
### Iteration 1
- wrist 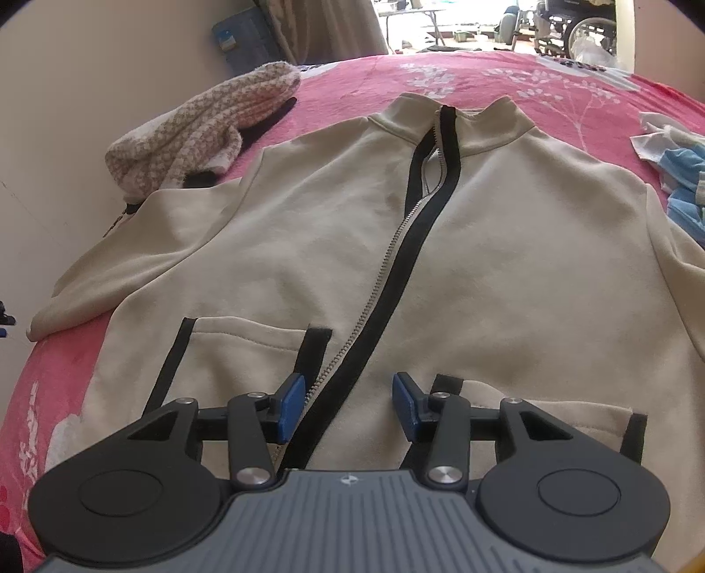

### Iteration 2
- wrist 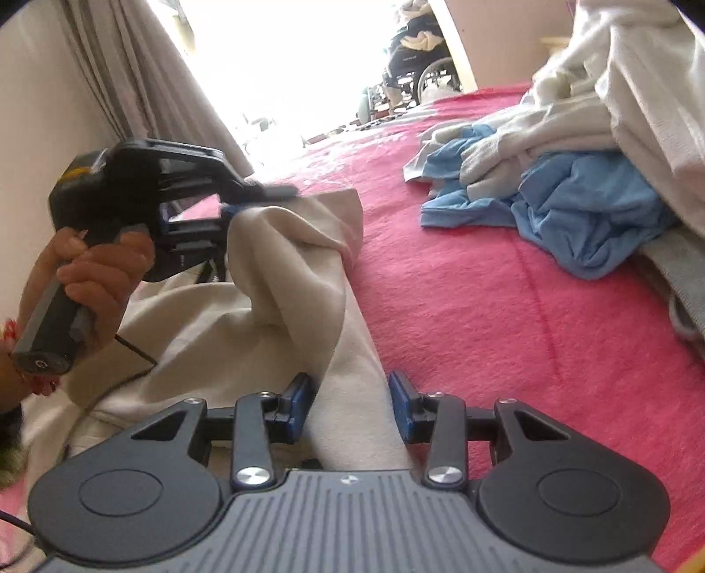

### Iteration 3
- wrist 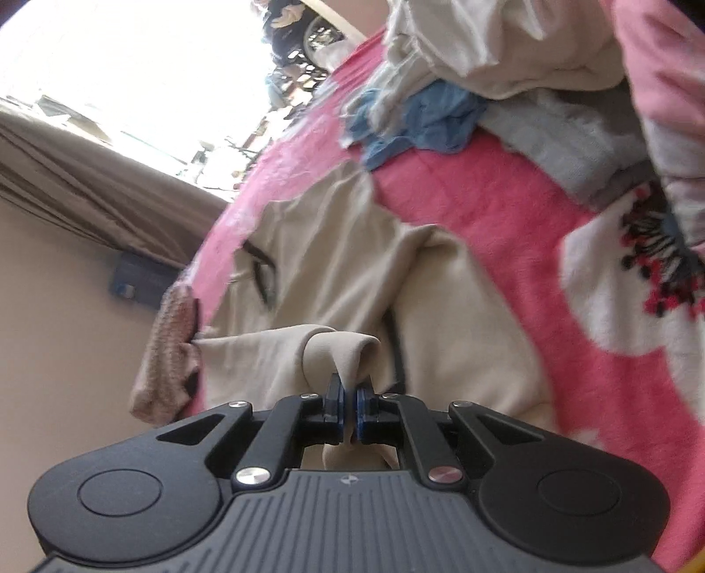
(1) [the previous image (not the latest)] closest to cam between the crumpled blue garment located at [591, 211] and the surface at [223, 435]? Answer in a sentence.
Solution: Of the crumpled blue garment located at [591, 211] and the surface at [223, 435], the camera is closer to the surface at [223, 435].
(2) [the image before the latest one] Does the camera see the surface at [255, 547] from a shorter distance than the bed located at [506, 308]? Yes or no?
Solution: Yes
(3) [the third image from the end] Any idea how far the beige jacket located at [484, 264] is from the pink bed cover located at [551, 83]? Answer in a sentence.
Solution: The distance of the beige jacket located at [484, 264] from the pink bed cover located at [551, 83] is about 39.5 cm.
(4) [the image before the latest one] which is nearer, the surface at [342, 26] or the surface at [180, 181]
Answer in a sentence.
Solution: Between the surface at [180, 181] and the surface at [342, 26], the nearer to the camera turns out to be the surface at [180, 181].
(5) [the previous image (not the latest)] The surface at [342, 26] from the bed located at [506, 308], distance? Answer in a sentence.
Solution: Measured in 3D, the distance from the surface at [342, 26] to the bed located at [506, 308] is 292.3 cm.
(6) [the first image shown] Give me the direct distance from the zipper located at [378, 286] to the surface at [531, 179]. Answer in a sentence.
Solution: The direct distance between the zipper located at [378, 286] and the surface at [531, 179] works out to 16.0 cm.
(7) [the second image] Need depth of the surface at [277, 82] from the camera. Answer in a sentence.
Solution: The estimated depth of the surface at [277, 82] from the camera is 229.8 cm.
